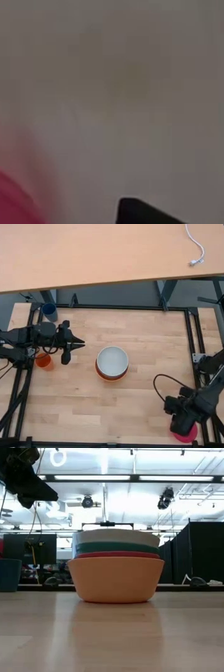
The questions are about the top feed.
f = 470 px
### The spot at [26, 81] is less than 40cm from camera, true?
yes

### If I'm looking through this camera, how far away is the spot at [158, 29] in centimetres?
The distance between the lens and the spot at [158, 29] is 19.6cm.

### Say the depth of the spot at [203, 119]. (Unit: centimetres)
The depth at the spot at [203, 119] is 20.9cm.

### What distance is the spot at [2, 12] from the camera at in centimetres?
The range from the camera to the spot at [2, 12] is 18.4cm.

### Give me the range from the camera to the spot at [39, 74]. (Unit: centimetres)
The camera is separated from the spot at [39, 74] by 19.3cm.

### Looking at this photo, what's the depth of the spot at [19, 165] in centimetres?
Looking through the camera, the spot at [19, 165] is about 20.2cm away.

